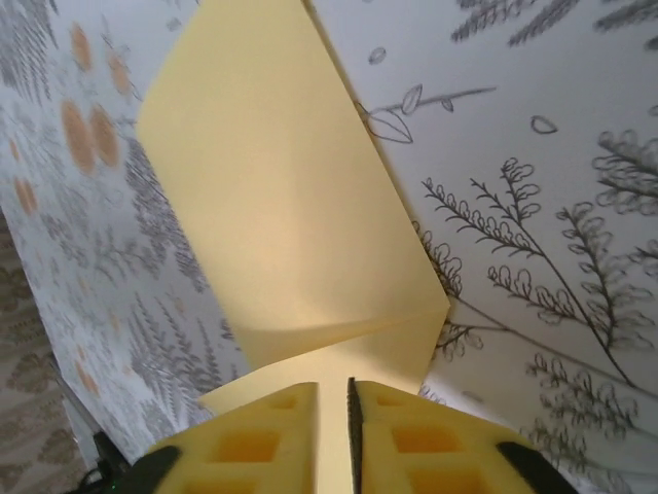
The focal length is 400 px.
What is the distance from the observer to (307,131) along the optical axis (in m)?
0.101

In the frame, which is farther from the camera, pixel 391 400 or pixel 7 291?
pixel 7 291

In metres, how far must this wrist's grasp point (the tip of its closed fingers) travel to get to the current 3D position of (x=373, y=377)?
0.019

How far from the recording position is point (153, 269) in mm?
202

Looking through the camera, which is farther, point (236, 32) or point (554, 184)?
point (236, 32)

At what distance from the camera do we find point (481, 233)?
0.259 ft

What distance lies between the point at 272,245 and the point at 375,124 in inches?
2.03

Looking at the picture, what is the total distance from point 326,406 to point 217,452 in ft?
0.223

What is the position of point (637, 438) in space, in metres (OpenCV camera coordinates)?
(0.054, 0.034, 0.070)

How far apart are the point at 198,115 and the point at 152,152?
1.70 inches

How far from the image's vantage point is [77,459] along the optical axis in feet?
2.207

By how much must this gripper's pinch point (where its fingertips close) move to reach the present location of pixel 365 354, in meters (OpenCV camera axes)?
(0.008, -0.006, 0.016)

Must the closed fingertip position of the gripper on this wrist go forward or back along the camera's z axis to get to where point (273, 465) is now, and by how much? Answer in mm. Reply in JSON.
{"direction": "back", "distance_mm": 35}

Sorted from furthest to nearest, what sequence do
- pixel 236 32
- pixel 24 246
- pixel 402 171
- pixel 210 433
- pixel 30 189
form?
1. pixel 24 246
2. pixel 30 189
3. pixel 236 32
4. pixel 402 171
5. pixel 210 433

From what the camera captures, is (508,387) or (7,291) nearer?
(508,387)

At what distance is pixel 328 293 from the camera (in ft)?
0.367

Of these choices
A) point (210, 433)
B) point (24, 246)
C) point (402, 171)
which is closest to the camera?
point (210, 433)

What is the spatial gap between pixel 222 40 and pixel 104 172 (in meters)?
0.132

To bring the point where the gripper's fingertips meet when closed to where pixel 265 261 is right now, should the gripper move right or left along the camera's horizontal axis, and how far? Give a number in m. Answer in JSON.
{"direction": "left", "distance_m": 0.022}

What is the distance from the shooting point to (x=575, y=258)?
0.069 meters

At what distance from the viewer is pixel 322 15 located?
8.9 cm

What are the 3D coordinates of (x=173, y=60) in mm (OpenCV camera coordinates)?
(-53, -63, 134)

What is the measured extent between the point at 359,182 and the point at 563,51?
1.86 inches

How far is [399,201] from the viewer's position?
8.9 cm

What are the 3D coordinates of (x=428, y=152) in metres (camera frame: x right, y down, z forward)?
(0.020, -0.019, 0.081)

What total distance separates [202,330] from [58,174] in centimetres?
17.8

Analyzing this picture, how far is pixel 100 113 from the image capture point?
7.50 inches
